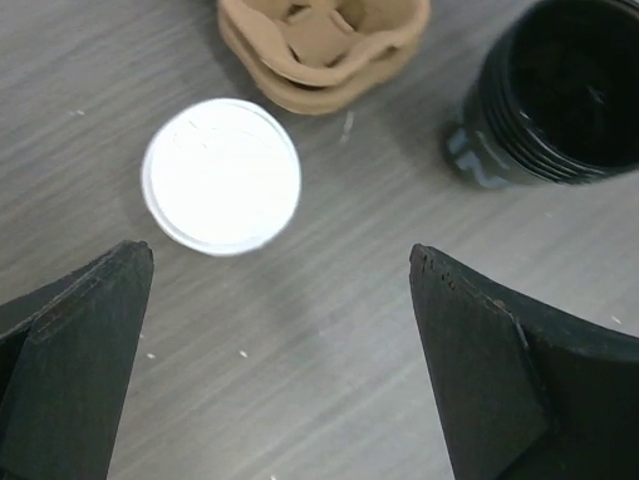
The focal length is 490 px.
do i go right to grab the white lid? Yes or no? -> no
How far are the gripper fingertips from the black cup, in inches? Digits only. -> 8.2
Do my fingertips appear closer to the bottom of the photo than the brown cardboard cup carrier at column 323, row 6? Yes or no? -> yes
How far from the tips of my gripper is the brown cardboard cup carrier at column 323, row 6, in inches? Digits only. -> 8.5
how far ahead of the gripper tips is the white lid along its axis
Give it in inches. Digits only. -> 4.1
